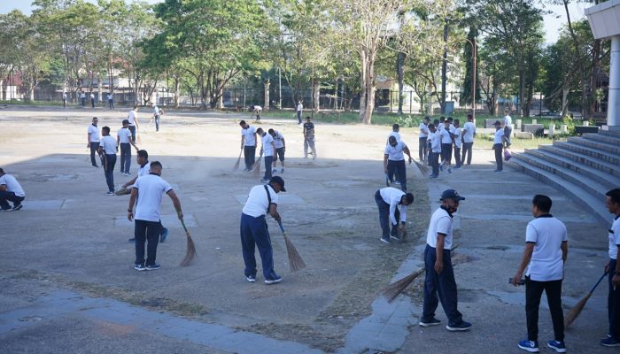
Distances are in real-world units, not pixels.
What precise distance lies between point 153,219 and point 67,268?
1.54 meters

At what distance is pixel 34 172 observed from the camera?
68.1 ft

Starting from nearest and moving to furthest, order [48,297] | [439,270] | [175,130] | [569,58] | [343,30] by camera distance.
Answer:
[439,270]
[48,297]
[175,130]
[343,30]
[569,58]

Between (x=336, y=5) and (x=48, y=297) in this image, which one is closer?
(x=48, y=297)

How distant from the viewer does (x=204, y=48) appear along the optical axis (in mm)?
58219

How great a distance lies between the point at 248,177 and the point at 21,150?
12155 mm

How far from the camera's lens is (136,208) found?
984cm

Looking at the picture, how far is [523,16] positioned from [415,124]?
15055 mm

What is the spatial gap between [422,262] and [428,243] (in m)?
2.92

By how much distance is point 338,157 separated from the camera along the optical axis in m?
26.7

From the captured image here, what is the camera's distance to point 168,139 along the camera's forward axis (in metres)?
32.7

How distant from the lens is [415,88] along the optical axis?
2697 inches

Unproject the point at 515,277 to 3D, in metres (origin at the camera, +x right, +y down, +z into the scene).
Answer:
(2.08, 1.01, 6.65)

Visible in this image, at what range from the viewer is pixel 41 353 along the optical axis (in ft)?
21.4

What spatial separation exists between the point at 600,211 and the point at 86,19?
6135cm

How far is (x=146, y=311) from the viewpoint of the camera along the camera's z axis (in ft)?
26.2

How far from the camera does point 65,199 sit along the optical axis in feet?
52.8

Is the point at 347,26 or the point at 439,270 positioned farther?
the point at 347,26

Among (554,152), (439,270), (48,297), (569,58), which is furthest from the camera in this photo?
(569,58)

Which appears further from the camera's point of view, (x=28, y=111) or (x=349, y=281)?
(x=28, y=111)

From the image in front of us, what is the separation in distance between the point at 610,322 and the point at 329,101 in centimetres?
6955

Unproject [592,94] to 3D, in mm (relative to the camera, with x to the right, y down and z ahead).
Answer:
(20387, -5985, 47594)

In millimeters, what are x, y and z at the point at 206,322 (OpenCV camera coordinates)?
(-1191, 1682, 7602)
